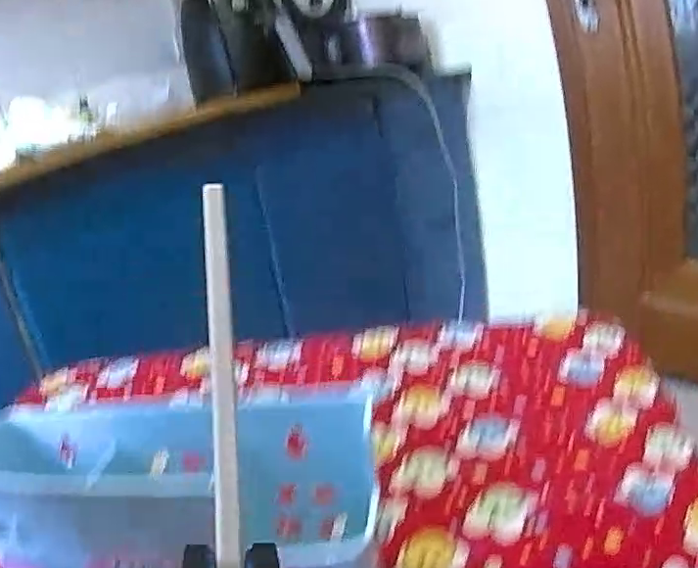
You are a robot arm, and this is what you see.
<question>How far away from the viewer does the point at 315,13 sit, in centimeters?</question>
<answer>154.3 cm</answer>
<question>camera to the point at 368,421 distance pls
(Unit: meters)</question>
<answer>0.230 m</answer>
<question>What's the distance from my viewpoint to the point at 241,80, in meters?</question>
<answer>1.234 m</answer>
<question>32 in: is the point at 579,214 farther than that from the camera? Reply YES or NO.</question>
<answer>YES</answer>
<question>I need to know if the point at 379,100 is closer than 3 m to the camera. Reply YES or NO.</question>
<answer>YES</answer>
